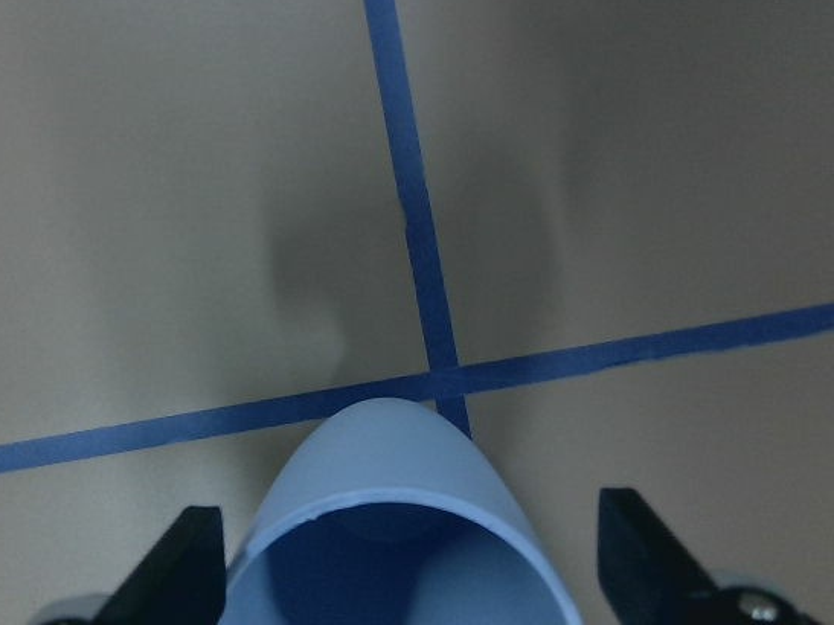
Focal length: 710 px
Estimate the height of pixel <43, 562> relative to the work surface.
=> 0 mm
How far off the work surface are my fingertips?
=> 81 mm
